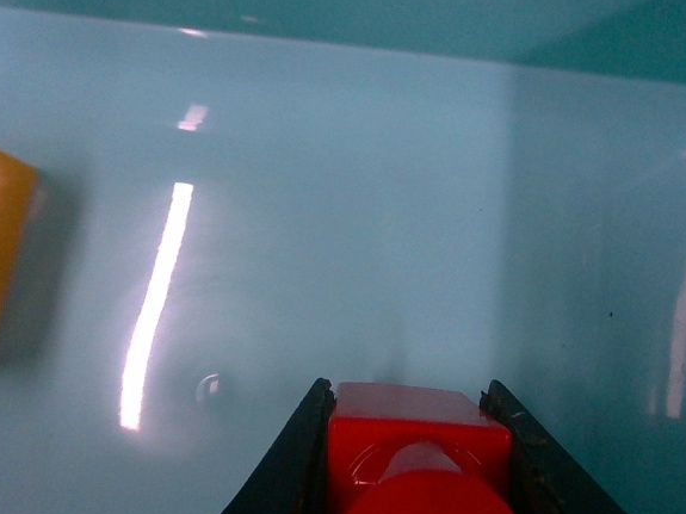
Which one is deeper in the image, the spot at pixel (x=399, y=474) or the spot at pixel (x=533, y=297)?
The spot at pixel (x=533, y=297).
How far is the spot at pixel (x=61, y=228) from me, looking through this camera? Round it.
About 14 cm.
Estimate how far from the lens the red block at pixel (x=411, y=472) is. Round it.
I'd estimate 6 cm.
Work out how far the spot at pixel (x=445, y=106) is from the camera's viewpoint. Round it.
I'd estimate 14 cm.
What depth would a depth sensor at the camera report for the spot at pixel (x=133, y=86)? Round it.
About 15 cm.
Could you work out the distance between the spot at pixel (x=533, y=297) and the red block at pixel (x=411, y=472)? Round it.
Around 8 cm, point to point.
